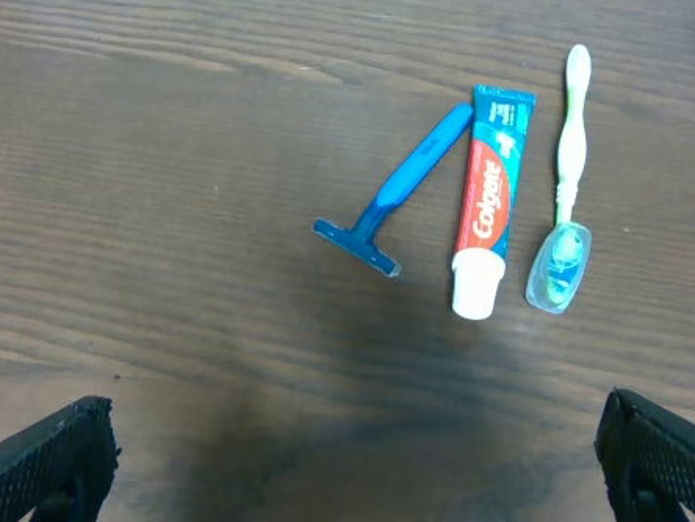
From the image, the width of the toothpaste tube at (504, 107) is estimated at 21 millimeters.
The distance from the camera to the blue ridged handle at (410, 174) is 238 millimeters.
